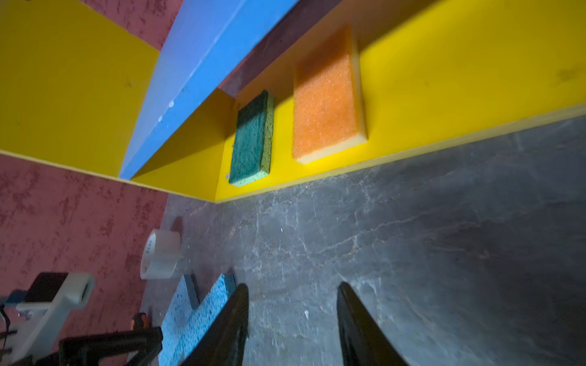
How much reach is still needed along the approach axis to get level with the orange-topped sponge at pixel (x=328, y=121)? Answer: 121 mm.
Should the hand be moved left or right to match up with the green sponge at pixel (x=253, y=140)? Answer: Left.
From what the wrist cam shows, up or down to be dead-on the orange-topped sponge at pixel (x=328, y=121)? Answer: Up.
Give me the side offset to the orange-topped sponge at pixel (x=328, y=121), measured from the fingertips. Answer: 37 mm right.
